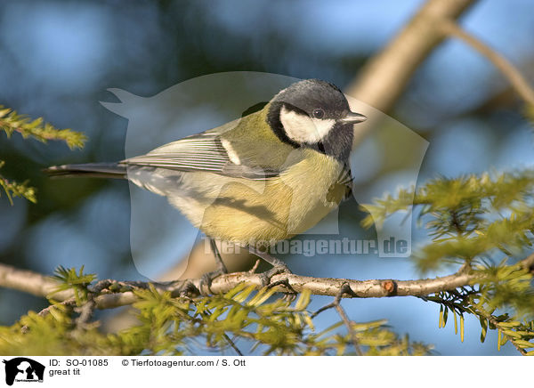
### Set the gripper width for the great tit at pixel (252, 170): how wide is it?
2.5 inches

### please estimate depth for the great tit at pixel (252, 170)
11.9 inches

